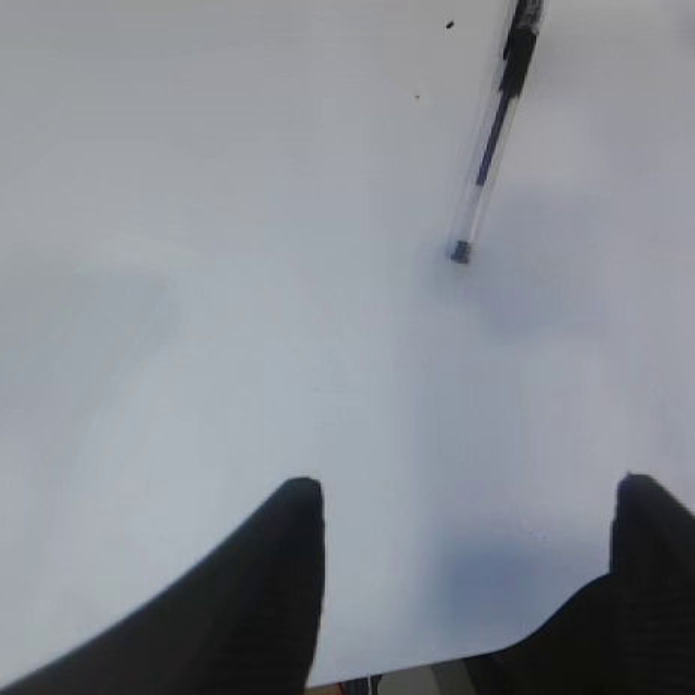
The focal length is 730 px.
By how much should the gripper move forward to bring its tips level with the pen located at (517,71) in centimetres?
That'd be 26 cm.
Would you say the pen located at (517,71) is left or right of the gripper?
My answer: right.
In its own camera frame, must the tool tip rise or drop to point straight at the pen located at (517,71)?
In the picture, up.
